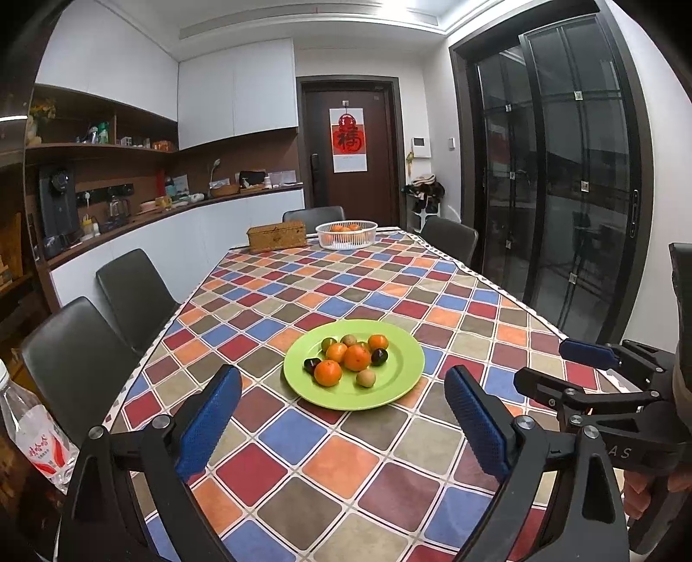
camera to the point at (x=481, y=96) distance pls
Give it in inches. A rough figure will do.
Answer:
57 in
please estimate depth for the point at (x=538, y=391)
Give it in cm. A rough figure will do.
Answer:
12 cm
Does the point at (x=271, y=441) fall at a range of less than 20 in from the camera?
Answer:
Yes
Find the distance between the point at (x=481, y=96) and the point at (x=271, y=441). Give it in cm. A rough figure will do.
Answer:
241 cm
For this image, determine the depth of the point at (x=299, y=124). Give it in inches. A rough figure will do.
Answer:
79 in
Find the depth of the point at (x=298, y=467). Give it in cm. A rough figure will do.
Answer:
26 cm
